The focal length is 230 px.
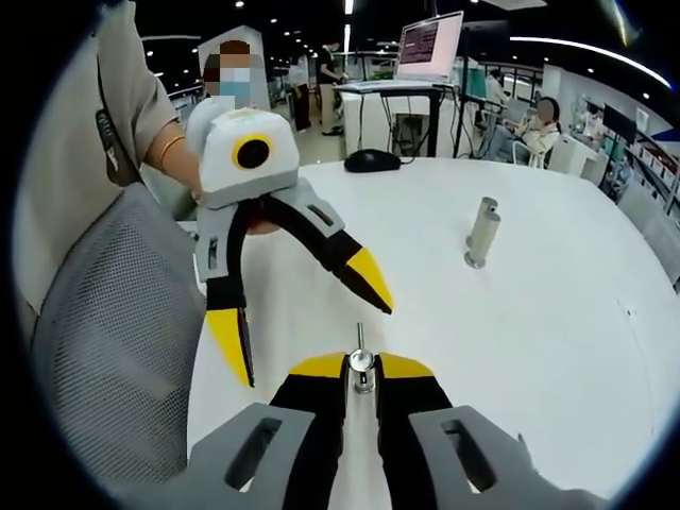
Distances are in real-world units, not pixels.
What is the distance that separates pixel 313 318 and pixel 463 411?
0.539 ft

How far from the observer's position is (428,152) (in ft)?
2.447

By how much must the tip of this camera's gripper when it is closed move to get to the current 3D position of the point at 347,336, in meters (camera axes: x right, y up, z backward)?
(-0.008, -0.006, -0.060)

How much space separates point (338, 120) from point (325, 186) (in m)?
3.792

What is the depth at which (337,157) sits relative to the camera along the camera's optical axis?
2600mm

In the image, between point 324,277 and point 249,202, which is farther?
point 324,277

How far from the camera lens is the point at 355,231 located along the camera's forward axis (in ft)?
0.933

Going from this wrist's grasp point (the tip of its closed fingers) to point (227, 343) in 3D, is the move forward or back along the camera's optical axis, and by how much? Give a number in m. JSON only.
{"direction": "back", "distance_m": 0.019}

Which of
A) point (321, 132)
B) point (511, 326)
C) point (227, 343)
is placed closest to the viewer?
point (227, 343)

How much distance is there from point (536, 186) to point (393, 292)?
0.477 m

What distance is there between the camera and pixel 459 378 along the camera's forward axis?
0.487ft

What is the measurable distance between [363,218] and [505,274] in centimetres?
19.7

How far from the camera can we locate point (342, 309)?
0.205 metres

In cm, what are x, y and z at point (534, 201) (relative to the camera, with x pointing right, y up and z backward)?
(37.0, 11.5, -33.6)

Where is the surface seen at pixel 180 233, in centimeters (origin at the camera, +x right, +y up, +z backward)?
(-21.1, 3.0, -21.4)

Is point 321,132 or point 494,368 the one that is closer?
point 494,368

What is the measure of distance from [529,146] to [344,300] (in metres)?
2.201

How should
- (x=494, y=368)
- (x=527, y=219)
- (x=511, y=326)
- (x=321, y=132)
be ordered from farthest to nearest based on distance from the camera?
(x=321, y=132)
(x=527, y=219)
(x=511, y=326)
(x=494, y=368)

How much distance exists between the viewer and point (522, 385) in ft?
0.429

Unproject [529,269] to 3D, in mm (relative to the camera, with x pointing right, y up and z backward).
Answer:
(223, -15, -221)

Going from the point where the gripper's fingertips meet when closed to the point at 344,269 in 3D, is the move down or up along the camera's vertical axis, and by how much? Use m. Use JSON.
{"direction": "up", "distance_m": 0.054}

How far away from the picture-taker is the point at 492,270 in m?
0.225

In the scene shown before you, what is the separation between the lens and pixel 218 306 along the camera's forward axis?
4.43 inches

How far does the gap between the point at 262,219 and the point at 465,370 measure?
22.0 centimetres

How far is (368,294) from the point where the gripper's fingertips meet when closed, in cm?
4.8

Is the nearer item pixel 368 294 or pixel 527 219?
pixel 368 294

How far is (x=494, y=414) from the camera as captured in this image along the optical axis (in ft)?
0.392
